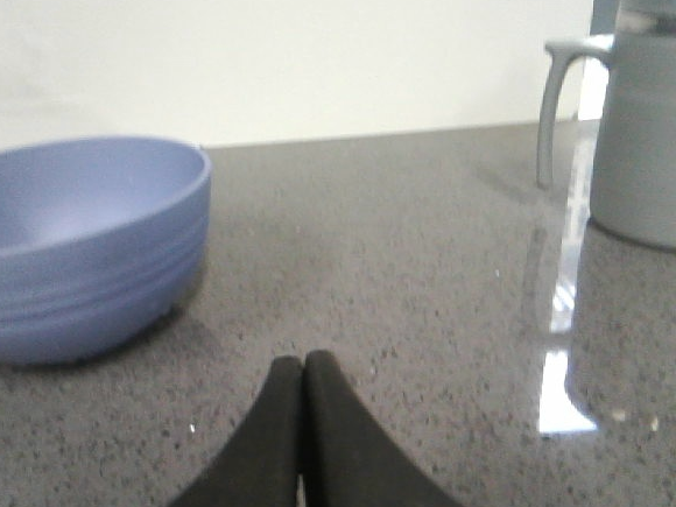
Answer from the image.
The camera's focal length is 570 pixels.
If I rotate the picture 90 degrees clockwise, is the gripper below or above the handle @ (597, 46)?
Above.
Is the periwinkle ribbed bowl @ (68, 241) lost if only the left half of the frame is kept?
No.
